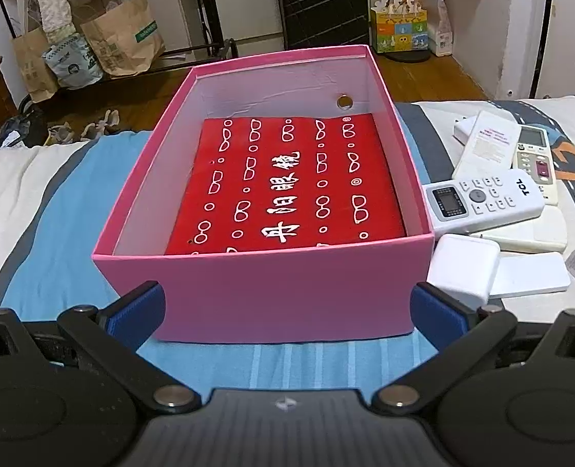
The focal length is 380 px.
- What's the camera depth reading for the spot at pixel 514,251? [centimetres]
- Maybe 29.5 cm.
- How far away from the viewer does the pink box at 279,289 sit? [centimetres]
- It's 22.0 cm away.
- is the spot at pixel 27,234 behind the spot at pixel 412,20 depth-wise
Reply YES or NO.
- NO
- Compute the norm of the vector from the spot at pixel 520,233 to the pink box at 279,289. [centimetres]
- I'd say 22.0 cm.
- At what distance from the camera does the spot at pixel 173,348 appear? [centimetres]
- It's 28.6 cm away.
